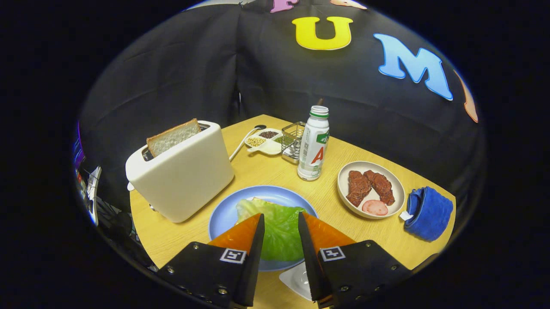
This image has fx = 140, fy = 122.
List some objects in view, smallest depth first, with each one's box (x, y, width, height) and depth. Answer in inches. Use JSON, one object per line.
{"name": "bread slice", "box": [147, 118, 54, 40], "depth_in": 6.8}
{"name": "white toaster", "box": [125, 121, 109, 102], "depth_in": 7.6}
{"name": "blue plate", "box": [208, 186, 110, 85], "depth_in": 9.6}
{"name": "pink ham slice", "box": [362, 200, 26, 15], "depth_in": 10.2}
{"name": "white bowl", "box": [337, 161, 68, 58], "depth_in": 11.1}
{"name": "white bottle", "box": [297, 106, 32, 75], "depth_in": 11.2}
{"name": "brown meat patty", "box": [346, 170, 26, 37], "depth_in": 12.3}
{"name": "brown meat patty", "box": [364, 170, 31, 36], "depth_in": 12.3}
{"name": "white divided dish", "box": [244, 128, 39, 27], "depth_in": 19.3}
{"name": "metal wire basket", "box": [281, 122, 25, 42], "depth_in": 20.4}

